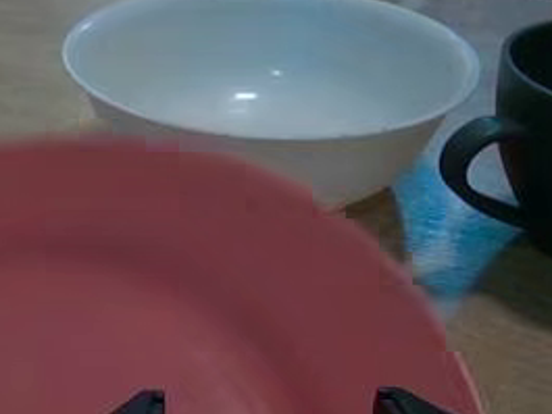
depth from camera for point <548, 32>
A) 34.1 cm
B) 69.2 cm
A) 34.1 cm

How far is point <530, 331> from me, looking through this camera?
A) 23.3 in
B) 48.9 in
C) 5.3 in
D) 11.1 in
D) 11.1 in

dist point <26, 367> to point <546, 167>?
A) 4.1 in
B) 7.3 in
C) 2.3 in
B) 7.3 in

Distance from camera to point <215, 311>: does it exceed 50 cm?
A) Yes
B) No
B) No

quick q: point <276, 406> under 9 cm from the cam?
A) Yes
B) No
B) No

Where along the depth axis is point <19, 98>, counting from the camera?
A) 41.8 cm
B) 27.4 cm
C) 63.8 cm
A) 41.8 cm

